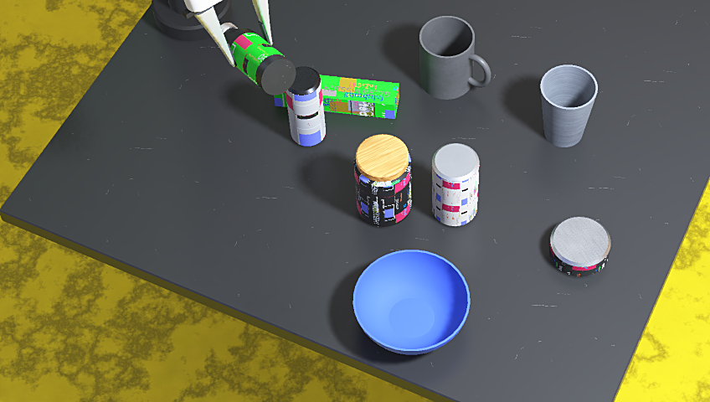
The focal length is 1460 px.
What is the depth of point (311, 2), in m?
2.371
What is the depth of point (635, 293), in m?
2.041
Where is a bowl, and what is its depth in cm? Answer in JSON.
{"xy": [411, 301], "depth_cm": 204.4}
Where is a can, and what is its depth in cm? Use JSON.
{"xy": [579, 246], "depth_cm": 204.7}
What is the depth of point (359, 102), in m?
2.210
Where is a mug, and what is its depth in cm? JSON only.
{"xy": [449, 69], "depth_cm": 218.7}
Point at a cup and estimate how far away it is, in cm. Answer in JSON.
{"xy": [568, 95], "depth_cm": 217.8}
